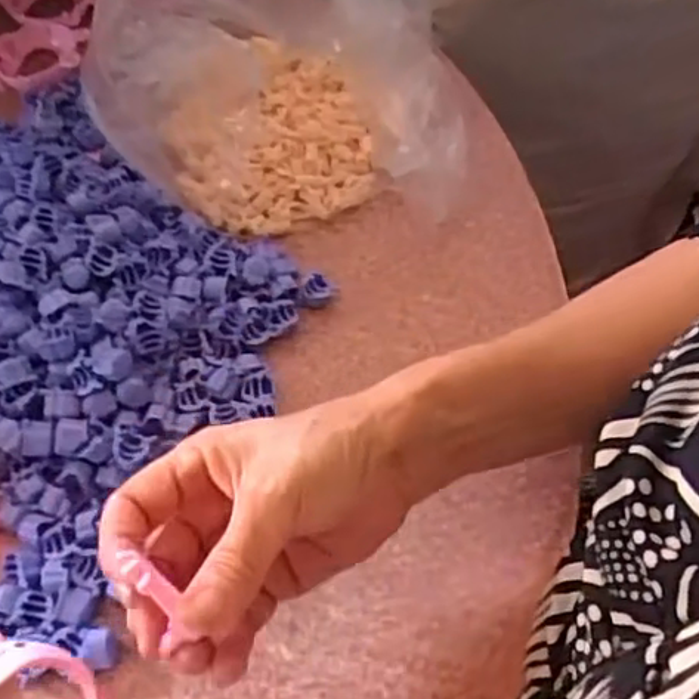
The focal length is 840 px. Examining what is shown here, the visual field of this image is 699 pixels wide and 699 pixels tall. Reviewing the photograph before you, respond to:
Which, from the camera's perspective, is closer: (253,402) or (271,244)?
(253,402)

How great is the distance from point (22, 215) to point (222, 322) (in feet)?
0.46

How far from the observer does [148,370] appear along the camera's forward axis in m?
0.45

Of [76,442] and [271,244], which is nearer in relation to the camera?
[76,442]

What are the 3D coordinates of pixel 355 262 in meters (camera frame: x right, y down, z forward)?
(0.004, -0.053, 0.512)

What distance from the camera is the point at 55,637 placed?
386mm

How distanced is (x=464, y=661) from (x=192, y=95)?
37.7cm

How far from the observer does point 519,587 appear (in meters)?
0.40

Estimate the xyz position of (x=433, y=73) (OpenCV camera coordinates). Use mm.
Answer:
(53, -174, 525)

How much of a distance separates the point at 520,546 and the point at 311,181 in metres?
0.26

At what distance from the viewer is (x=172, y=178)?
1.730 feet

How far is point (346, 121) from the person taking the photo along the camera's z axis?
545 millimetres

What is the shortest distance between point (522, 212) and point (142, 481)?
0.987 ft

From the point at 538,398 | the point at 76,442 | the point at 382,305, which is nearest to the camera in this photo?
the point at 538,398

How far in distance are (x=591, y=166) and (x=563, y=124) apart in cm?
6.8

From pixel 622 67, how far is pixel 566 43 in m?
0.05

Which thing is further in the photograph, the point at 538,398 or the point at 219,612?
the point at 538,398

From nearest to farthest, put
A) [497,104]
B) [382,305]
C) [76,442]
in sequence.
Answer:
[76,442] < [382,305] < [497,104]

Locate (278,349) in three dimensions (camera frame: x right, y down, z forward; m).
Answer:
(-0.040, 0.000, 0.471)

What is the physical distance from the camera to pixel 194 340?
46.9 centimetres

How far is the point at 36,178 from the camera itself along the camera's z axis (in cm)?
50.5

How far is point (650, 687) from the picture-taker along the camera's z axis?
256mm

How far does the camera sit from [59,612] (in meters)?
0.39
